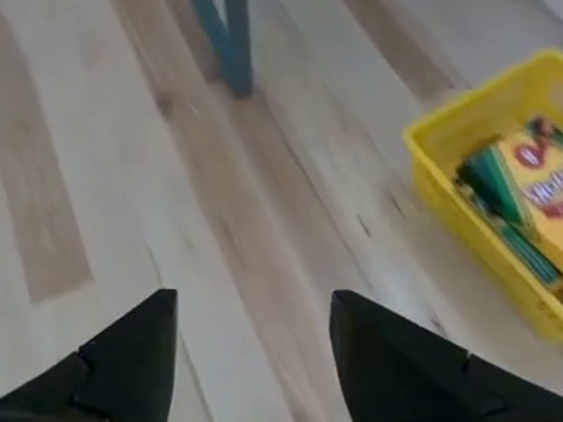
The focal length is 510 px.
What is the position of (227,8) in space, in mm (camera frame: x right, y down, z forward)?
(-34, -125, 315)

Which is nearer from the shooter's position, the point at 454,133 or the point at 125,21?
the point at 454,133

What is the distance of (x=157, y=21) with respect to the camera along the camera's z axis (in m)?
0.434

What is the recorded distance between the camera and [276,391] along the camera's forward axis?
30.4cm

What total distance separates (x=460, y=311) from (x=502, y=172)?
86mm

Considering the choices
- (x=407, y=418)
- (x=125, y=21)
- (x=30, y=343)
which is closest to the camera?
(x=407, y=418)

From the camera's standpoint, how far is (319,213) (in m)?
0.354

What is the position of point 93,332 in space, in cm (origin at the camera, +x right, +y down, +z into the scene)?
(-12.4, 8.0, 31.8)

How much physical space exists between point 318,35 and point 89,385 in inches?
15.77

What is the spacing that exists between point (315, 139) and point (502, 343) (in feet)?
0.585

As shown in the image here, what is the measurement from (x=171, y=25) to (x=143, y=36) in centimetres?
2.6

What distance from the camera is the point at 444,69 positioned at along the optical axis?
404 mm

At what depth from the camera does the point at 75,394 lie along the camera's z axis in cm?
5.8

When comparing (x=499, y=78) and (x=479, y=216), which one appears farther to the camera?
(x=499, y=78)

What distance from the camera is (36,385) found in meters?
0.059

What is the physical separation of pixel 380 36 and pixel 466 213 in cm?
19.0

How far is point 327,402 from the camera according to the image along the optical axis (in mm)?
302

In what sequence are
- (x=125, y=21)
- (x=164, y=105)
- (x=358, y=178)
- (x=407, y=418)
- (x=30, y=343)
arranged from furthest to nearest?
1. (x=125, y=21)
2. (x=164, y=105)
3. (x=358, y=178)
4. (x=30, y=343)
5. (x=407, y=418)

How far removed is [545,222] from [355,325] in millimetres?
242

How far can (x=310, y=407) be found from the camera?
0.987ft

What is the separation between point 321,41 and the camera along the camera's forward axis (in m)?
0.419

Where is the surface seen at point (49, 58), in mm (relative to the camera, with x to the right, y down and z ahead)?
(-202, -133, 419)
